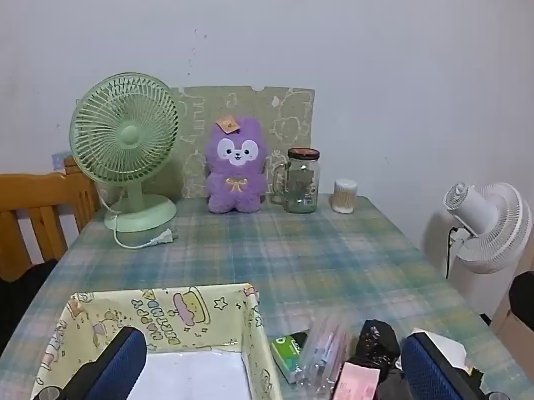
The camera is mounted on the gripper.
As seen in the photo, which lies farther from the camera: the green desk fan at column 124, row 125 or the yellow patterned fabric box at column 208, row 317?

The green desk fan.

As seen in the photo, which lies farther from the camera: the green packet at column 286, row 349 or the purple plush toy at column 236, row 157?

The purple plush toy.

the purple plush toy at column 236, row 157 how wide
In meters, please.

0.130 m.

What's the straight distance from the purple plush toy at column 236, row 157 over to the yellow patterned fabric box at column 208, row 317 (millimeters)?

437 mm.

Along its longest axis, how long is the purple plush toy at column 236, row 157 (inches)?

7.2 in.

